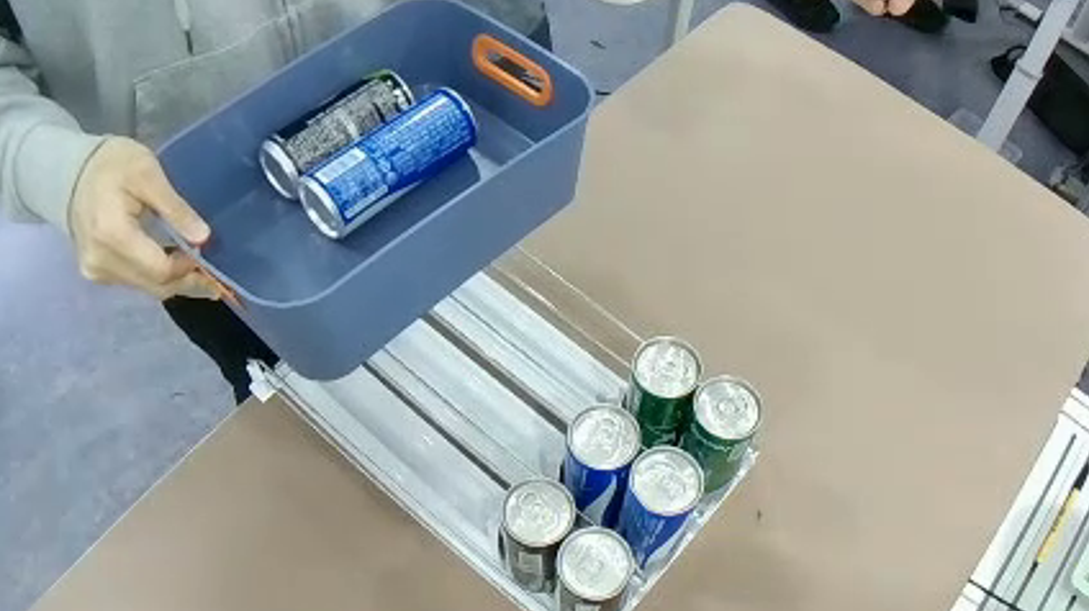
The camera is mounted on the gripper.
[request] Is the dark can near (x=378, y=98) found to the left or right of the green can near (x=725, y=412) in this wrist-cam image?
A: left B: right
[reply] A
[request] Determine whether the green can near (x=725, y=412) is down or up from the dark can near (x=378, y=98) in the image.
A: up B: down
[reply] B
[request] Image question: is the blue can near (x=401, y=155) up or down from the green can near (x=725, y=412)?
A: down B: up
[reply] B
